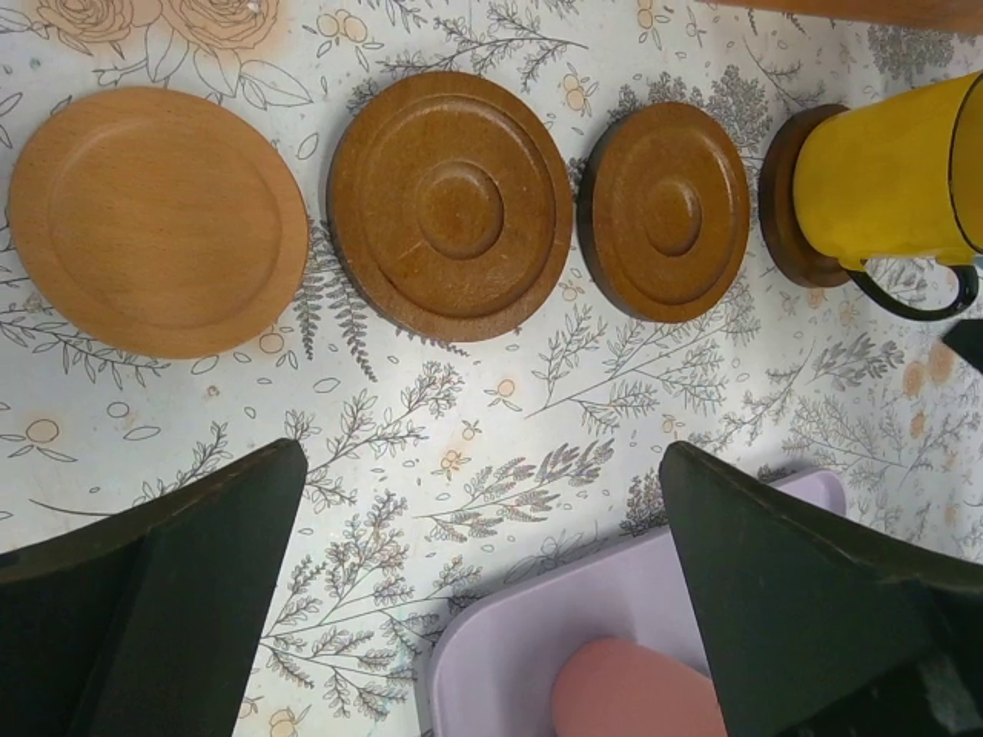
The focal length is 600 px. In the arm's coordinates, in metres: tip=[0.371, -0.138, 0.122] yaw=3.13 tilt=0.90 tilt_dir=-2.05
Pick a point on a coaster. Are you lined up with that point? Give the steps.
Coaster: pixel (452, 211)
Going straight down, the gripper lands at: (351, 399)
Offset right in the picture: about 0.041 m
Offset up in the picture: about 0.077 m
Picture right, in the arm's axes = (cos(yaw), sin(yaw)) = (cos(3.13), sin(3.13)) = (-1.000, 0.012)
Picture up, in the arm's axes = (-sin(yaw), cos(yaw)) = (-0.012, -1.000)
Move = offset right * picture right + offset up * picture up = 0.041 * (-1.000, 0.012) + 0.077 * (-0.012, -1.000) = (-0.042, -0.077) m
Goal = tip + move = (0.371, -0.138) + (-0.042, -0.077) = (0.329, -0.215) m
Distance to move = sqrt((-0.042)^2 + (-0.077)^2) = 0.088 m
Lined up (within 0.02 m)? 0.088 >= 0.02, so no
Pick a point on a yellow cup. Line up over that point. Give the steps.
Yellow cup: pixel (888, 172)
Going straight down, the gripper lands at: (351, 399)
Offset right in the picture: about 0.249 m
Offset up in the picture: about 0.105 m
Picture right, in the arm's axes = (cos(yaw), sin(yaw)) = (cos(3.13), sin(3.13)) = (-1.000, 0.012)
Picture up, in the arm's axes = (-sin(yaw), cos(yaw)) = (-0.012, -1.000)
Move = offset right * picture right + offset up * picture up = 0.249 * (-1.000, 0.012) + 0.105 * (-0.012, -1.000) = (-0.250, -0.102) m
Goal = tip + move = (0.371, -0.138) + (-0.250, -0.102) = (0.121, -0.240) m
Distance to move = sqrt((-0.250)^2 + (-0.102)^2) = 0.270 m
Already lined up (within 0.02 m)? 0.270 >= 0.02, so no
